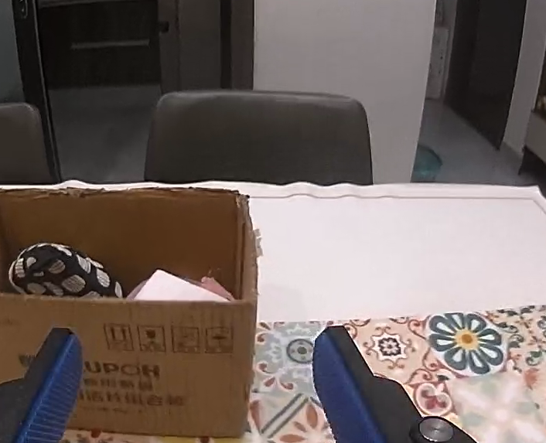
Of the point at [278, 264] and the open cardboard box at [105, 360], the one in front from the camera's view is the open cardboard box at [105, 360].
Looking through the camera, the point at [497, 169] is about 262.1 cm away.
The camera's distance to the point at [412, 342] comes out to 46.8 cm.
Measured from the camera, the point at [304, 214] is 66.5 cm away.
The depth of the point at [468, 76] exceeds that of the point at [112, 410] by 304.0 cm.
